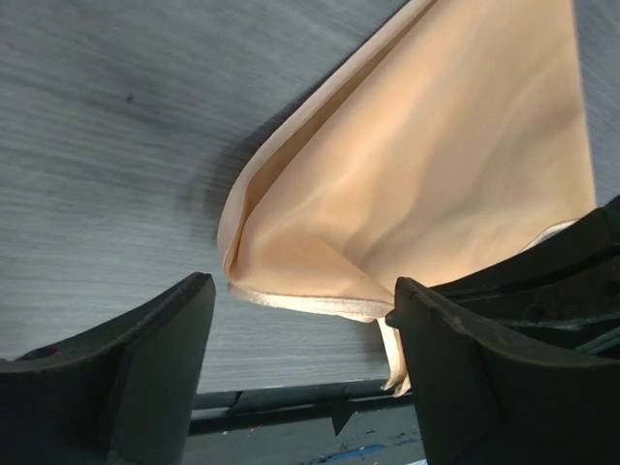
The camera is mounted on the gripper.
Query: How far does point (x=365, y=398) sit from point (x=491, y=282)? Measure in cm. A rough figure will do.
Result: 22 cm.
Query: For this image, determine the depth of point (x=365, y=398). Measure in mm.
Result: 366 mm.
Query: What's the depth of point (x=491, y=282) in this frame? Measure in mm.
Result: 197 mm.
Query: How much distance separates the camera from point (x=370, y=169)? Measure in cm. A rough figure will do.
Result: 21 cm.
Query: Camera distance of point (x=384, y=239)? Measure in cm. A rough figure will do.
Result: 25 cm.
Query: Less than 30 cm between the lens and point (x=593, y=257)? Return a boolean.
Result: True
